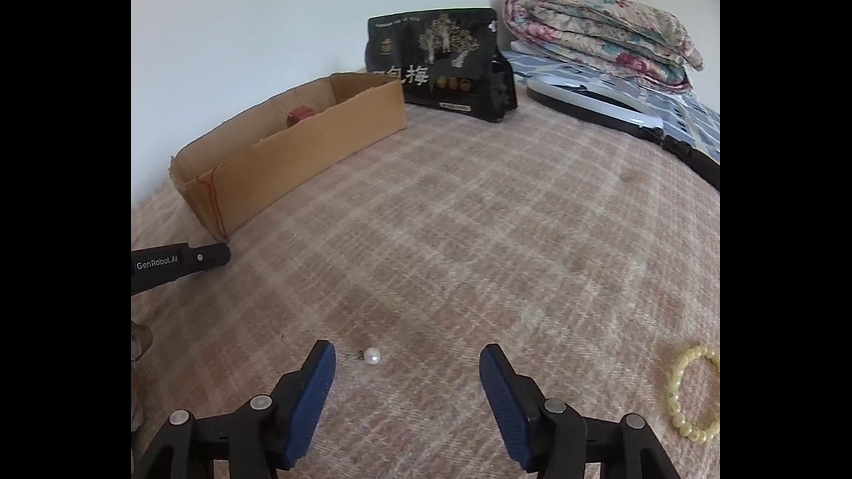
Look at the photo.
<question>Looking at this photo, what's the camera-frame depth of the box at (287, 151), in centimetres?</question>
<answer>23.3 cm</answer>
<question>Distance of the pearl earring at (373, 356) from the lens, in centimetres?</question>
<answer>13.3 cm</answer>
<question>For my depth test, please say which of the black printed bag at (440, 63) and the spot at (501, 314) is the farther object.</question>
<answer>the black printed bag at (440, 63)</answer>
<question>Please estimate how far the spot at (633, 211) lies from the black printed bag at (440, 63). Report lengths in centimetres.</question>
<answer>29.2 cm</answer>
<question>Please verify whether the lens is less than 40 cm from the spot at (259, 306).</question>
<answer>yep</answer>
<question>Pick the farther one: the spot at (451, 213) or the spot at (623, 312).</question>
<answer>the spot at (451, 213)</answer>
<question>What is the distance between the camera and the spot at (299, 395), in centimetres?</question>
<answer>7.1 cm</answer>
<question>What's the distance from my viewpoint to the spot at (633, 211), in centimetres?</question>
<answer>20.4 cm</answer>
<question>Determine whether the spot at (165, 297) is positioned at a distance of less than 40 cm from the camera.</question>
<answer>yep</answer>
